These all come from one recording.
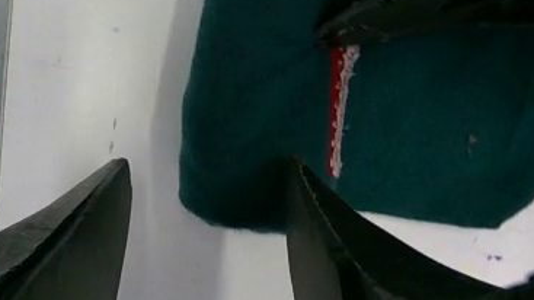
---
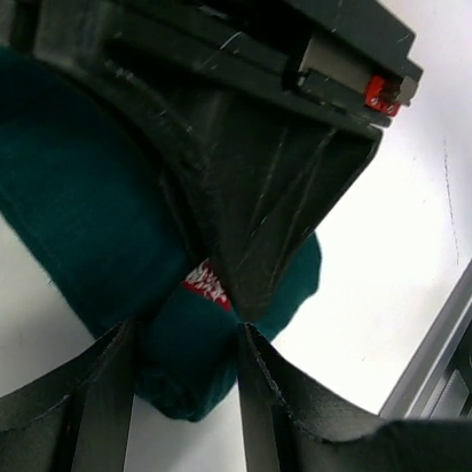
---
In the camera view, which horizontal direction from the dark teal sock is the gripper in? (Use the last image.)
right
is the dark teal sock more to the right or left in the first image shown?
right
